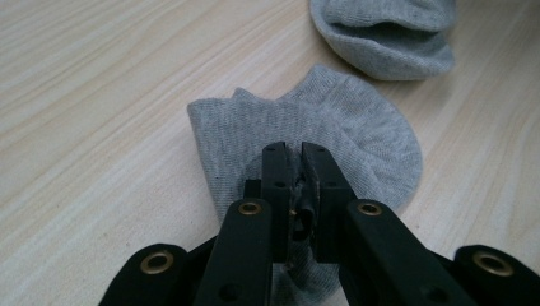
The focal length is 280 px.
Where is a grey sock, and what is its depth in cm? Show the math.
Position in the image: (383, 33)
Opposite edges: (326, 40), (445, 40)
Apparent size = 445 - 326 = 119 px
Real size ≈ 6.3 cm
Depth = focal length × real size / apparent size = 280 × 6.3 / 119 = 14.8 cm
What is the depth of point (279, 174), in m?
0.077
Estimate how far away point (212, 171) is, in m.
0.088
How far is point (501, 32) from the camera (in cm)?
16.9
